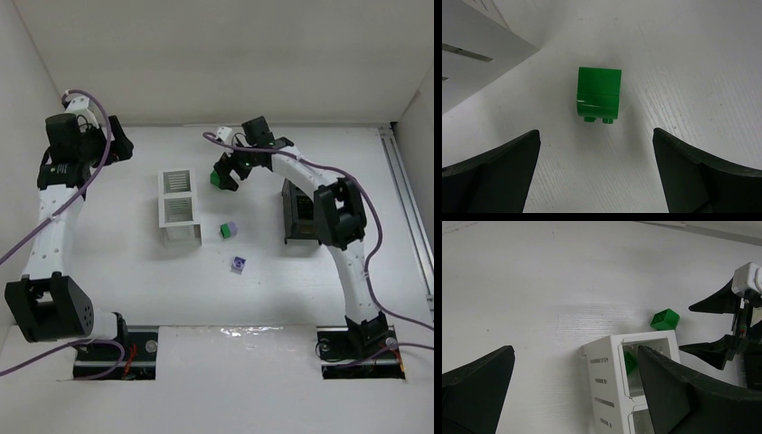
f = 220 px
(1) How far in the gripper's pointing direction does the green lego @ (x=629, y=361) lie beyond the fingertips? A rough figure will do.
Solution: Around 12 cm to go.
(2) do i go right to grab the green lego @ (x=629, y=361)? Answer yes or no.
Solution: Yes.
